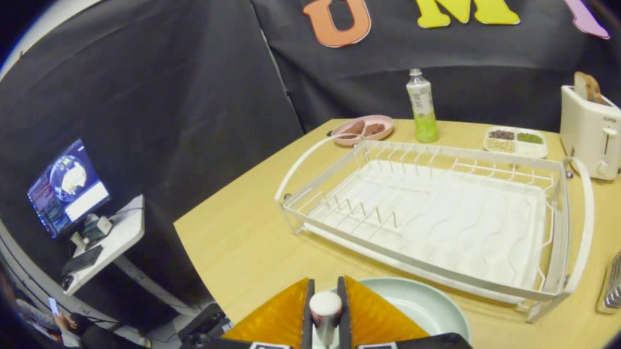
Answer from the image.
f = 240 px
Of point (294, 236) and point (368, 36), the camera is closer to point (294, 236).
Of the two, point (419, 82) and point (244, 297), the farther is point (419, 82).
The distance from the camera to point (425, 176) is 40.9 cm.
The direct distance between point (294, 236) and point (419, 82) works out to 47.7 cm.
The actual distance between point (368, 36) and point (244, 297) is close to 93.3 cm.
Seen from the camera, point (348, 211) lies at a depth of 39.2 cm.
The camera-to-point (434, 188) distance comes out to 37.0 cm.
